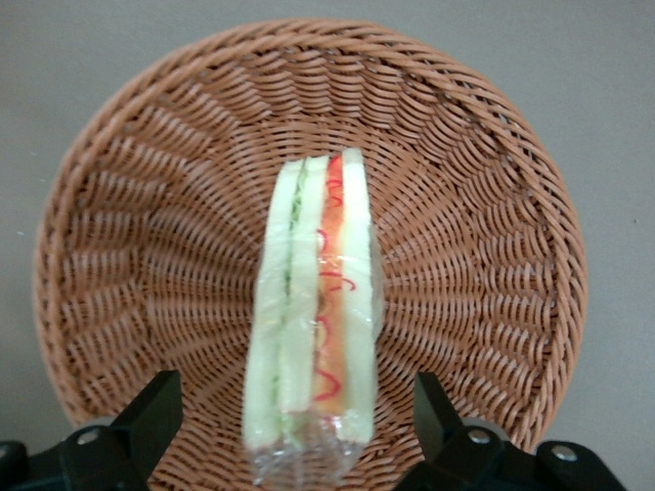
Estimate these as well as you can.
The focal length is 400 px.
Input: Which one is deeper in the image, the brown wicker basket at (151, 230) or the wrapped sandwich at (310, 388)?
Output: The brown wicker basket
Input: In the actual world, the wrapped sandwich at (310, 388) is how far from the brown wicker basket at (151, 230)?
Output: 6.4 inches
